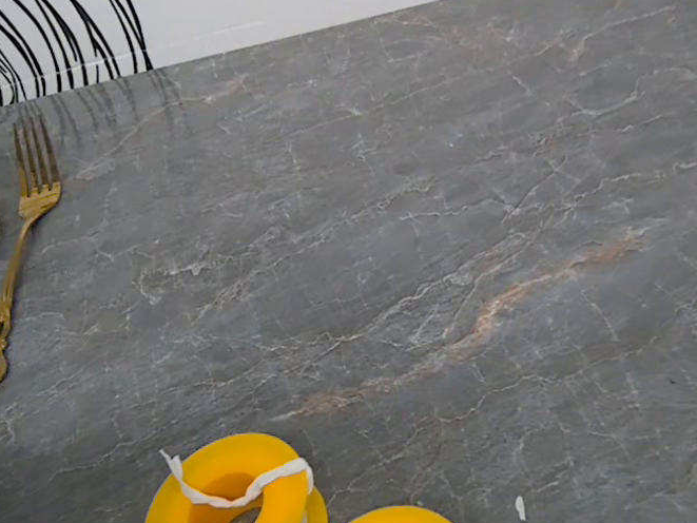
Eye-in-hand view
Pixel (x=91, y=267) — depth (m)? A rough figure will do.
Answer:
0.42m
How much distance separates the camera from pixel (x=651, y=140) (m)? A rough figure will do.
Answer:
0.35m
Report the depth value at pixel (x=30, y=20). Answer in m. A rough figure will do.
Answer:
0.59m
What is the Euclidean distance between pixel (x=91, y=267) and pixel (x=469, y=507) (m)? A rough figure will do.
Answer:
0.26m
delta depth pixel (x=7, y=117) vs pixel (x=12, y=221) (m)? A rough figure will do.
Answer:
0.12m
Which is at less depth: pixel (x=96, y=460) or pixel (x=469, y=507)?
Answer:
pixel (x=469, y=507)
